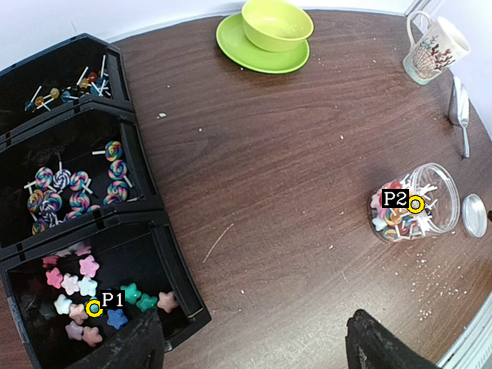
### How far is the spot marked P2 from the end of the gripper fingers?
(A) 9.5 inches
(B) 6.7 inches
(A) 9.5 inches

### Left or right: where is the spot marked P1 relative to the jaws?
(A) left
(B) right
(A) left

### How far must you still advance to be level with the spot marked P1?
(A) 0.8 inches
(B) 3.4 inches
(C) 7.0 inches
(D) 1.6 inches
(B) 3.4 inches

